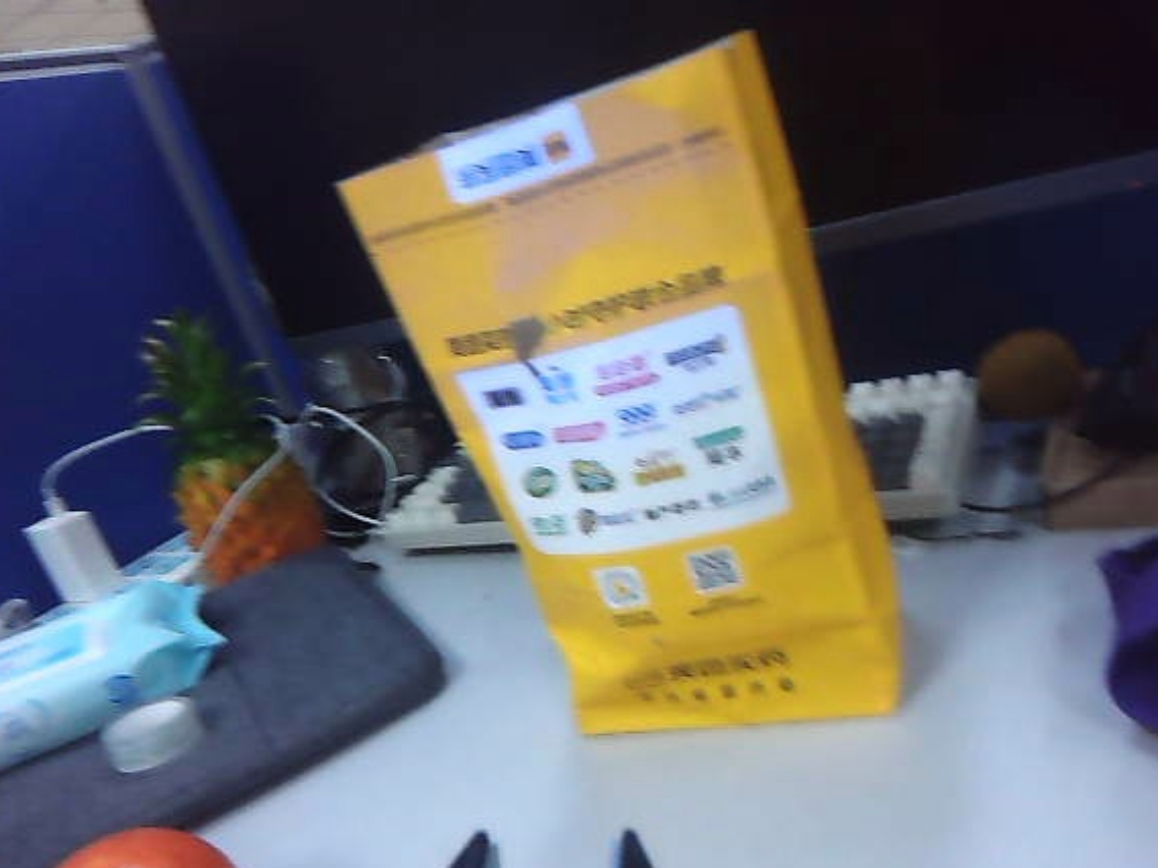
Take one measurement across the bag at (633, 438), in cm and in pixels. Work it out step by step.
Physical size: about 15.2 cm
Endpoints: (492, 491), (836, 363)
Size in pixels = sqrt((836 - 492)^2 + (491 - 363)^2) = 367 px
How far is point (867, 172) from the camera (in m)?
0.503
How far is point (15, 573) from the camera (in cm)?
79.6
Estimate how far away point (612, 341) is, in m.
0.342
